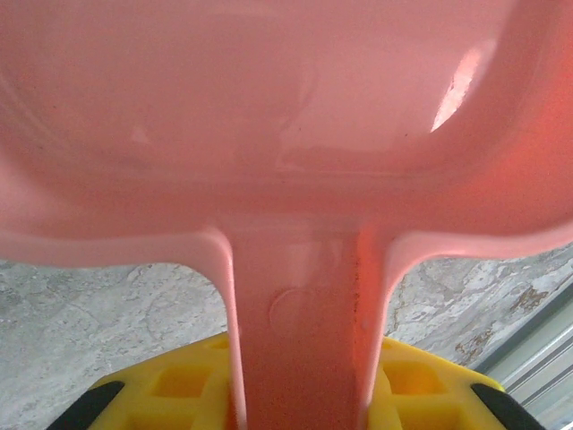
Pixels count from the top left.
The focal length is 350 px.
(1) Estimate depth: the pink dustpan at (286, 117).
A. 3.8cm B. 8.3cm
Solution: B
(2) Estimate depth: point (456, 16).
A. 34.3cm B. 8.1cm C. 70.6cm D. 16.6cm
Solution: B
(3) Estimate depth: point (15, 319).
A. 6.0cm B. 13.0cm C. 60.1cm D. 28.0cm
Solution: B
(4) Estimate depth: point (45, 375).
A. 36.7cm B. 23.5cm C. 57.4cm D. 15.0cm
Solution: D
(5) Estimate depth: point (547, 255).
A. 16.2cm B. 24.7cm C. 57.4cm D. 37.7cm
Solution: A
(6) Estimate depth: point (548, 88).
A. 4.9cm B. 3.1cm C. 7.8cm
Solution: C
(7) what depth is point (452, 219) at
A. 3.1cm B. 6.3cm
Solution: B
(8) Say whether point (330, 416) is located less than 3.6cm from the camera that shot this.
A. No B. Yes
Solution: A
